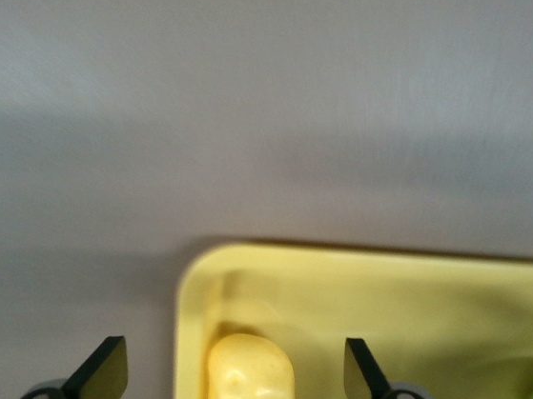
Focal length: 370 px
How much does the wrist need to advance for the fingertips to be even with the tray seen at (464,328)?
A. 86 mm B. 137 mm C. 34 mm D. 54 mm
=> A.
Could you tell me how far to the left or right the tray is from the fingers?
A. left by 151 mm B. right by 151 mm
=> B.
